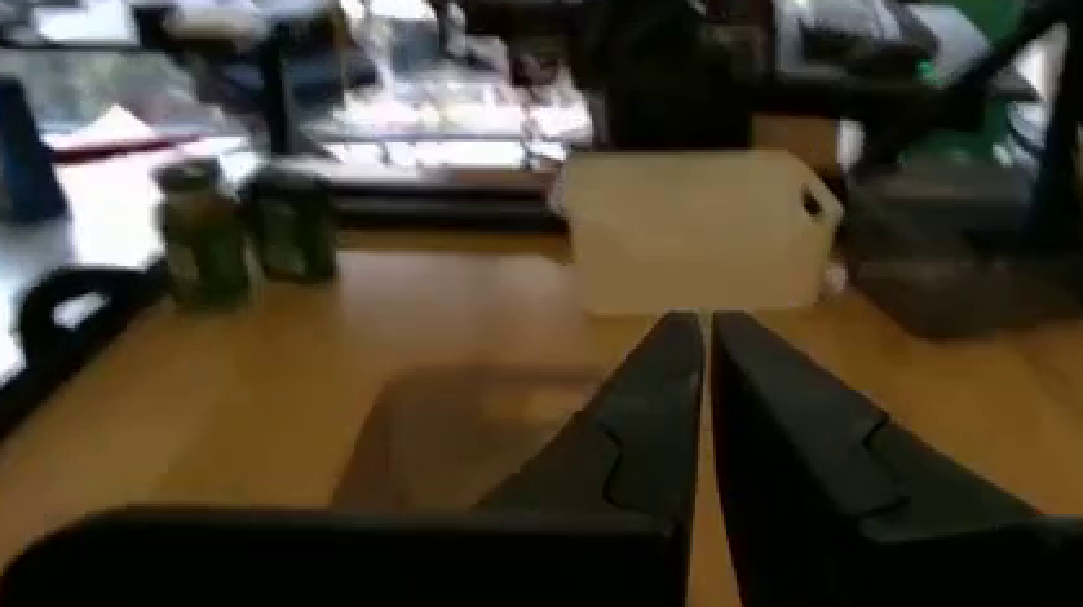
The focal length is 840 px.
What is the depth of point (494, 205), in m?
0.782
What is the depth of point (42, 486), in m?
0.443
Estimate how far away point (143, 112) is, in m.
2.917
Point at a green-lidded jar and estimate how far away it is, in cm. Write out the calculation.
Pixel: (200, 223)
Endpoints: (189, 161), (215, 309)
Span in pixels = sqrt((215 - 189)^2 + (309 - 161)^2) = 150 px
Real span ≈ 10.8 cm
Distance from the camera = focal length * real span / span in pixels = 840 * 10.8 / 150 = 60.5 cm
